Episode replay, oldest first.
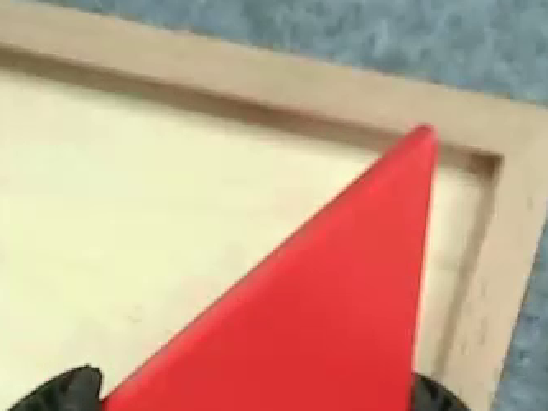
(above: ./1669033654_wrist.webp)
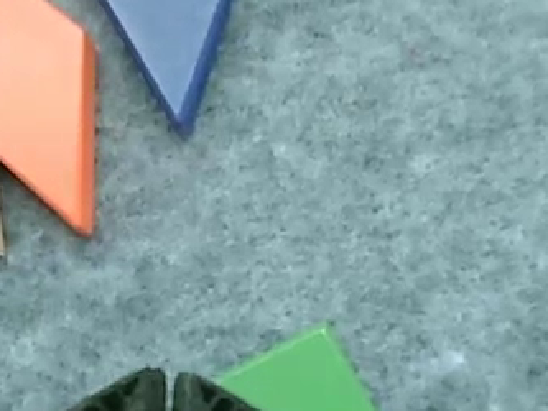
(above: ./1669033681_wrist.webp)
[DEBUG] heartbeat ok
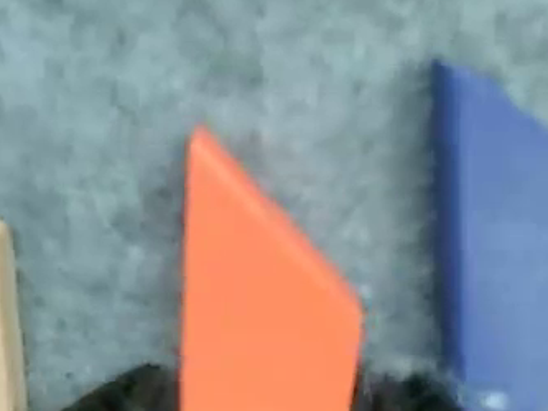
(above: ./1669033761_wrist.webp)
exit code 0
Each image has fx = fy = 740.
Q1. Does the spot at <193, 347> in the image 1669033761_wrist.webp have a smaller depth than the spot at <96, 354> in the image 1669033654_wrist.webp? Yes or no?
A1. yes

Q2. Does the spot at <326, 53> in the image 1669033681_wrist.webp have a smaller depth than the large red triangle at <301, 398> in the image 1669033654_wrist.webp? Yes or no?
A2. no

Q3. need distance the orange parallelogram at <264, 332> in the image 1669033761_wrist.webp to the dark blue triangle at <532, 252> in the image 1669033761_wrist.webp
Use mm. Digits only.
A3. 37

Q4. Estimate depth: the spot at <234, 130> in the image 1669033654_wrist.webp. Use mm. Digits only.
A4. 143

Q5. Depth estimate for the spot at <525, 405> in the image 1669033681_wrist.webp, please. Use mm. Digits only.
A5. 144

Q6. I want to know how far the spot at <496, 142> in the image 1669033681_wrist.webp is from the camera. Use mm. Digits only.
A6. 164

